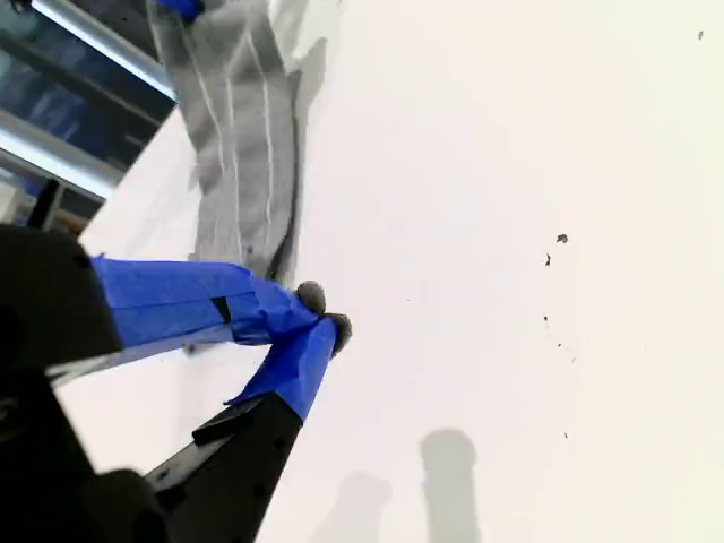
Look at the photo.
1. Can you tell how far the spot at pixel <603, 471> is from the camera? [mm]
147 mm
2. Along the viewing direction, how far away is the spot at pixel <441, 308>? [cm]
21.3 cm
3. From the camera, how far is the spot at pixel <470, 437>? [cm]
17.9 cm
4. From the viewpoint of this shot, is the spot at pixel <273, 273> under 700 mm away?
yes
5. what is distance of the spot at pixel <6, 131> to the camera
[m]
2.370 m
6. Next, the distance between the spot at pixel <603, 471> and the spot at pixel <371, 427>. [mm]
92 mm
